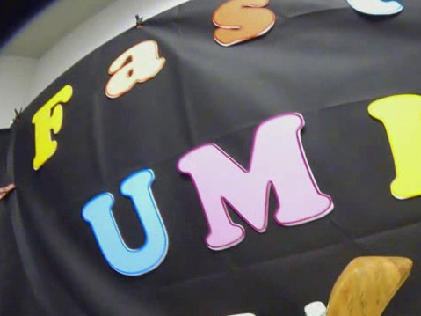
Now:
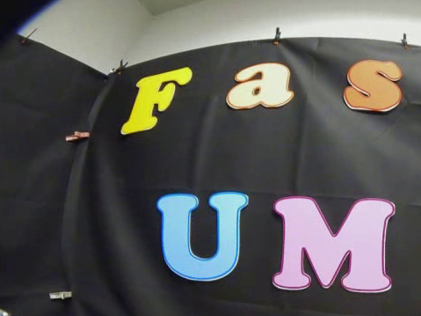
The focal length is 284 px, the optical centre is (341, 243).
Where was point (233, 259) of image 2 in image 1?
[163, 237]
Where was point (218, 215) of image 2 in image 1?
[133, 200]
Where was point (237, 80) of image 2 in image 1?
[111, 72]
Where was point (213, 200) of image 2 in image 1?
[124, 188]
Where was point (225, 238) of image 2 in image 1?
[148, 220]
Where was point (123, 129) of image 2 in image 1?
[35, 165]
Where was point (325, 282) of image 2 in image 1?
[259, 226]
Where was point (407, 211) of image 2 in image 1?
[320, 116]
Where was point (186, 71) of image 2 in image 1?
[67, 88]
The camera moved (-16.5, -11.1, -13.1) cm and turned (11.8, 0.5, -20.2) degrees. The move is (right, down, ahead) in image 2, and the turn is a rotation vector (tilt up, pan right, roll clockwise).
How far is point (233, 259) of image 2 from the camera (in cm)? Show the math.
Match in image 1: (163, 237)
Lens distortion: too large to triangulate
Estimated depth ≈ 83.6 cm
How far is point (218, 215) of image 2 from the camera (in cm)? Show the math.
Match in image 1: (133, 200)
Lens distortion: too large to triangulate
Estimated depth ≈ 81.5 cm
